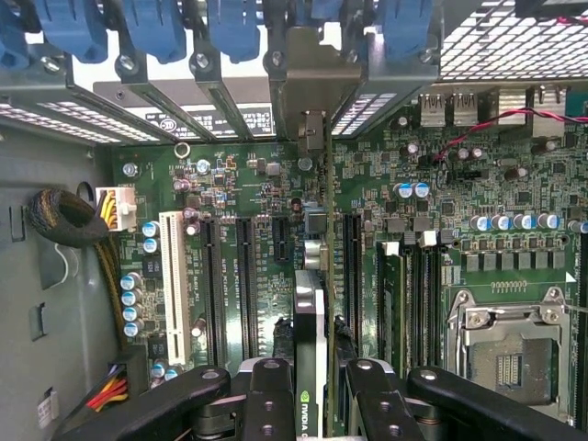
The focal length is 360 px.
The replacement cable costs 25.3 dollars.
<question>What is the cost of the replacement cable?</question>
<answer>The replacement cable costs 25.3 dollars.</answer>
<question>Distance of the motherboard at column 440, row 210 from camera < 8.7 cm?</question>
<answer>No</answer>
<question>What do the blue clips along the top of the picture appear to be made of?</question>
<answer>Plastic</answer>
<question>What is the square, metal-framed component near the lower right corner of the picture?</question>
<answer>It is a processor socket.</answer>
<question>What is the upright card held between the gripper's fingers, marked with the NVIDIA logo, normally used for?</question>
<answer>Processing graphics or accelerating computations</answer>
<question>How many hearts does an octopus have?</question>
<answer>An octopus has three hearts.</answer>
